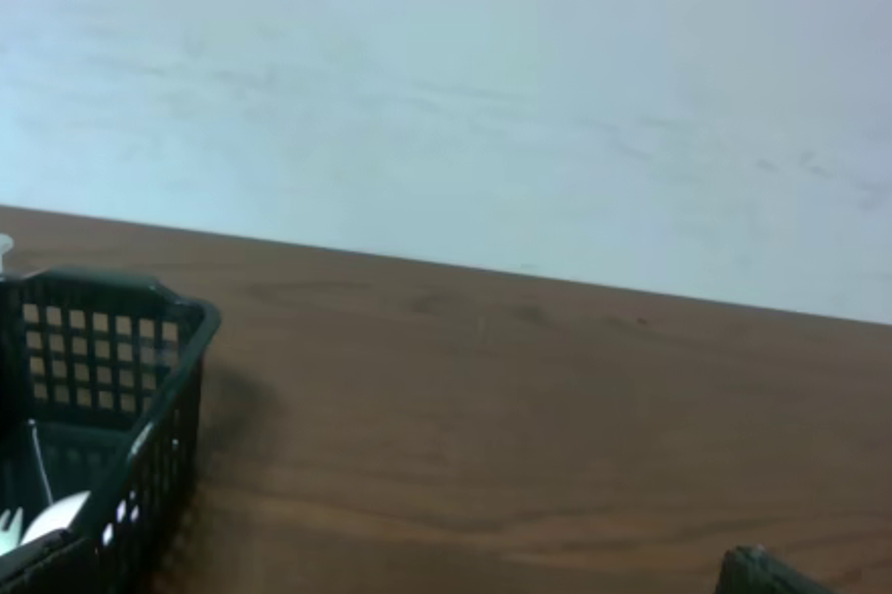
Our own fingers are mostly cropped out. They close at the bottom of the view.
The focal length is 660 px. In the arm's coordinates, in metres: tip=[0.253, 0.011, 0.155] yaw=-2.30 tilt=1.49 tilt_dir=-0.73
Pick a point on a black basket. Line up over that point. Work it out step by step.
Black basket: pixel (114, 394)
Spot straight below the gripper: below the picture
Offset right in the picture: about -0.147 m
Offset up in the picture: about 0.224 m
Picture right, in the arm's axes = (cos(yaw), sin(yaw)) = (cos(-2.30), sin(-2.30)) = (-0.666, -0.746)
Picture up, in the arm's axes = (-sin(yaw), cos(yaw)) = (0.746, -0.666)
Move = offset right * picture right + offset up * picture up = -0.147 * (-0.666, -0.746) + 0.224 * (0.746, -0.666) = (0.265, -0.040) m
Target = tip + move = (0.253, 0.011) + (0.265, -0.040) = (0.518, -0.029) m
Length of the move = sqrt(0.265^2 + (-0.040)^2) = 0.268 m
Lined up before the move (within 0.02 m)? 0.268 >= 0.02, so no
